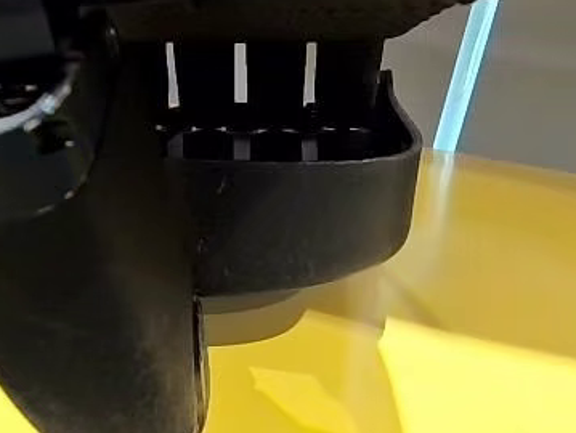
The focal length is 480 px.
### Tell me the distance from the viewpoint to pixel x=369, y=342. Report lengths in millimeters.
Approximately 140mm.

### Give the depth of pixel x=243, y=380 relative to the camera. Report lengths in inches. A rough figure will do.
5in, roughly.

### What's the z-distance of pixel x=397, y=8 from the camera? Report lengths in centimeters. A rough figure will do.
Estimated at 7cm.

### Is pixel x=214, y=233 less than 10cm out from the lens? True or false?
True.

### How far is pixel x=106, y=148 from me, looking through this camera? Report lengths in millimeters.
Depth: 58mm.

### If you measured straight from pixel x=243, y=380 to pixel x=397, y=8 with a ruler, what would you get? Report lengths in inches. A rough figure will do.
Somewhere around 4in.

